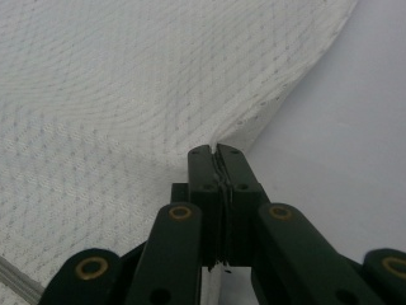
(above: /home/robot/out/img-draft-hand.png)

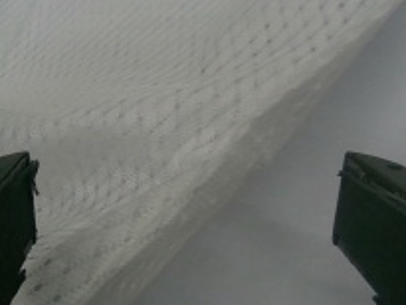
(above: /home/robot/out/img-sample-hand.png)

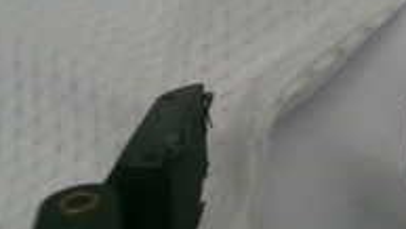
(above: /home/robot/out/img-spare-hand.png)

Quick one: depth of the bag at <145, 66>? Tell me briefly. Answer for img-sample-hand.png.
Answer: The bag at <145, 66> sits 19.4 centimeters from the camera.
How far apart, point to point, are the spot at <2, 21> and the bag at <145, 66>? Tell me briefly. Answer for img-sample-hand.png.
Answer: The distance separating the spot at <2, 21> and the bag at <145, 66> is roughly 10.5 centimeters.
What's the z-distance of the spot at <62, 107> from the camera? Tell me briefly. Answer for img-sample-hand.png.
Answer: In camera coordinates, the spot at <62, 107> has a depth of 19.3 centimeters.
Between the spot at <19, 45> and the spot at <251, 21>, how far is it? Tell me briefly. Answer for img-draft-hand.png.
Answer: The Euclidean distance from the spot at <251, 21> to the spot at <19, 45> measures 15.1 centimeters.
